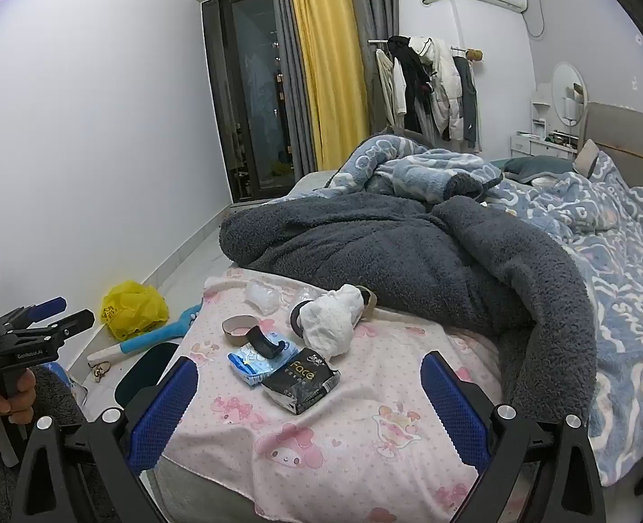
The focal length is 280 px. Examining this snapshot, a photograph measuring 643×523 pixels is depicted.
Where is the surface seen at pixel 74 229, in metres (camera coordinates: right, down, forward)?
(-1.082, -0.163, 0.850)

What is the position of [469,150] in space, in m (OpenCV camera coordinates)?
(1.156, -0.875, 1.813)

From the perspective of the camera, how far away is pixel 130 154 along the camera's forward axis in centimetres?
120.1

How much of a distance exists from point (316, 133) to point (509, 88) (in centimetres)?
181.4

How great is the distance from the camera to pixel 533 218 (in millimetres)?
555

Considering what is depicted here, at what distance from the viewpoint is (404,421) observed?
9.25 inches

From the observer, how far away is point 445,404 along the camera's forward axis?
3.38 inches

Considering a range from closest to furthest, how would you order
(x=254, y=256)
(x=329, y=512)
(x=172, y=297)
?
(x=329, y=512)
(x=254, y=256)
(x=172, y=297)

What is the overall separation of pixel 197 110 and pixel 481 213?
2.279 m

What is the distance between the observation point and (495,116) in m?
1.806

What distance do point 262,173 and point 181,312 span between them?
1761 millimetres

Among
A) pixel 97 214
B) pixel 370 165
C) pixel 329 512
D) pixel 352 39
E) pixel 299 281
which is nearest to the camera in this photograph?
pixel 329 512

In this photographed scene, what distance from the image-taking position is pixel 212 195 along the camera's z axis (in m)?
2.200

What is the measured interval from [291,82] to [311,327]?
2039mm

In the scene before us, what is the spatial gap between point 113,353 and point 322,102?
2.052 m

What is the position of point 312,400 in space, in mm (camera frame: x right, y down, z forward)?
(-8, 139, 253)

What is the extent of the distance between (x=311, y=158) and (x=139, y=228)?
1.356m

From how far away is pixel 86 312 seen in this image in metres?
0.187

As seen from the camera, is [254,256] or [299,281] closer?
[299,281]

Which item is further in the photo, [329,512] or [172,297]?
[172,297]

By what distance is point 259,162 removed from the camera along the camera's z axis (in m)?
2.510

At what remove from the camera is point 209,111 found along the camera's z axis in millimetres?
2057
